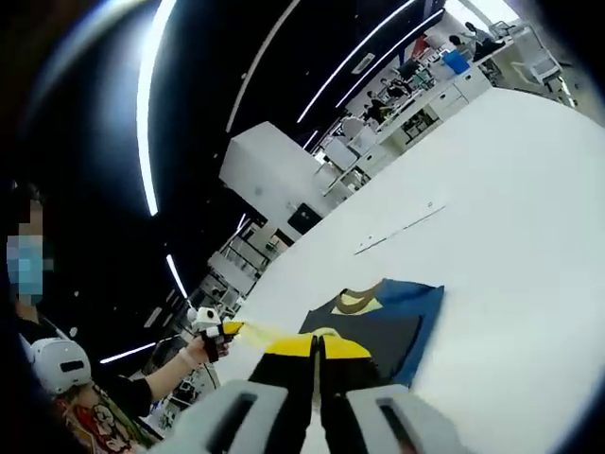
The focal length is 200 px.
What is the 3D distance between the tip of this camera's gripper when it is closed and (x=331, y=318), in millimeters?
303

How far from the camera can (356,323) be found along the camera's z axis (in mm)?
328

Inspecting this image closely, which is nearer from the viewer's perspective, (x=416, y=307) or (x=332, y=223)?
(x=416, y=307)

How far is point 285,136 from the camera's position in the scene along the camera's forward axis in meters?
3.19

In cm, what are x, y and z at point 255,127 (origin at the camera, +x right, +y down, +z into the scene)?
(-100.2, -196.1, 293.2)

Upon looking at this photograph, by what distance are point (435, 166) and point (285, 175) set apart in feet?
8.44

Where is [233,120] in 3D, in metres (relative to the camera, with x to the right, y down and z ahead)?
(-1.276, -1.925, 2.580)

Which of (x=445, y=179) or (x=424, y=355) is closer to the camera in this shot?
(x=424, y=355)

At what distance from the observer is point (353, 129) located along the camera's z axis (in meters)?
3.46

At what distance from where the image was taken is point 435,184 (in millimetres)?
429

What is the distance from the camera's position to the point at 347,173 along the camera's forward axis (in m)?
2.40

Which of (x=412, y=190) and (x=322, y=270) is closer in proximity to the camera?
(x=412, y=190)

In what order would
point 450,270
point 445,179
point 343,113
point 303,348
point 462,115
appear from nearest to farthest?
point 303,348 < point 450,270 < point 445,179 < point 462,115 < point 343,113

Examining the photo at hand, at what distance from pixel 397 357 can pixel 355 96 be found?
6.41 meters

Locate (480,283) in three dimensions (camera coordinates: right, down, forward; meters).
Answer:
(0.207, 0.052, 0.180)

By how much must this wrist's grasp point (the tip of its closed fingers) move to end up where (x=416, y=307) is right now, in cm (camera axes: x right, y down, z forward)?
(13.0, 3.7, 11.2)

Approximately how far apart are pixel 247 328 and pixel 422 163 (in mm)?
726

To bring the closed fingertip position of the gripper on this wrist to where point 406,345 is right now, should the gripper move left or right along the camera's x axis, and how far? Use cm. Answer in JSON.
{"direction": "right", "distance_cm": 10.4}

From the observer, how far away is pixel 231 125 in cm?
257.1

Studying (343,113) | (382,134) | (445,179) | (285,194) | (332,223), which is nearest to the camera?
(445,179)

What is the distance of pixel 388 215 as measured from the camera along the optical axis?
0.56 metres

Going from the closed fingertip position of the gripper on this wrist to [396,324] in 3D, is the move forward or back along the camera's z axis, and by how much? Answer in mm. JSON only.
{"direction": "forward", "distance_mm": 120}

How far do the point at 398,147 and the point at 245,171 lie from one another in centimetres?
236.5

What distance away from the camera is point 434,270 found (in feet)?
0.89

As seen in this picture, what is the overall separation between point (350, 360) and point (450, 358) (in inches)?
6.50

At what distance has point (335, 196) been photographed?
293.4cm

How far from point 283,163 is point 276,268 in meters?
1.96
